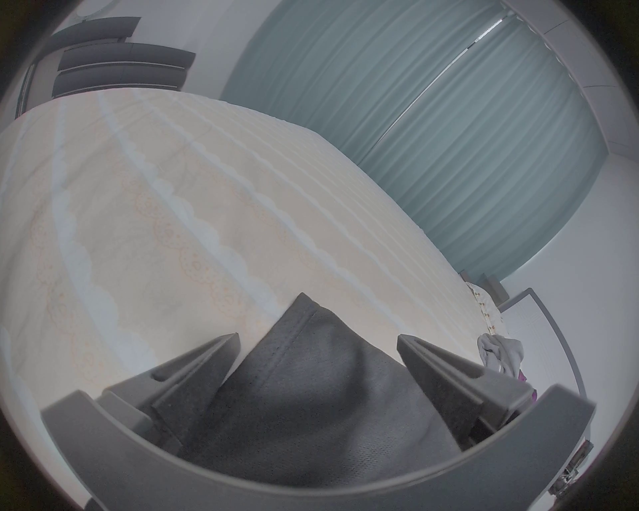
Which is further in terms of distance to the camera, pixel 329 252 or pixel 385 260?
pixel 385 260

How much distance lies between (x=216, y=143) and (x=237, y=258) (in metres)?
0.186

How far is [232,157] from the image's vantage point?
0.604 feet

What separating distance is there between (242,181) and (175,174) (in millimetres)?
69

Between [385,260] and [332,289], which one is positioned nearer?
[332,289]

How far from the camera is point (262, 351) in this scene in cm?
8.4

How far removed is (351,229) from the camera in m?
0.254

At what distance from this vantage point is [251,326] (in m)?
0.089

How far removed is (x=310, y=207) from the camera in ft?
0.720

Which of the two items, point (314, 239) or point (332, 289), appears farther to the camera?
point (314, 239)

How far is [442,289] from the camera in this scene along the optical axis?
411 millimetres

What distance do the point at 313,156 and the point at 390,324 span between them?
438mm

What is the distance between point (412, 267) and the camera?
33.6cm

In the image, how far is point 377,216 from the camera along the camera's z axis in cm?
40.5

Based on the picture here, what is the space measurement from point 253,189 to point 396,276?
0.756 ft

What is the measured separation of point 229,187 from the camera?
0.483 feet

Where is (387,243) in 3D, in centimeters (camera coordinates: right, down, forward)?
(13.5, -2.5, 32.5)

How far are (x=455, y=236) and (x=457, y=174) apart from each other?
51.2cm

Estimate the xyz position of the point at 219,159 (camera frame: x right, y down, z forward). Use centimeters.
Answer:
(-11.4, -11.0, 16.5)

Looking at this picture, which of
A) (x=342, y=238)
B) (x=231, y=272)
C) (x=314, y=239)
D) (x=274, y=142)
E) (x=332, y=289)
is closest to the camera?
(x=231, y=272)

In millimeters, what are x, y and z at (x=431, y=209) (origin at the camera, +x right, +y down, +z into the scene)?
(897, -365, 1197)

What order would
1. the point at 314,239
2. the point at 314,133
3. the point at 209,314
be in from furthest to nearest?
the point at 314,133
the point at 314,239
the point at 209,314

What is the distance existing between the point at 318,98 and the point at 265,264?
5.230 feet
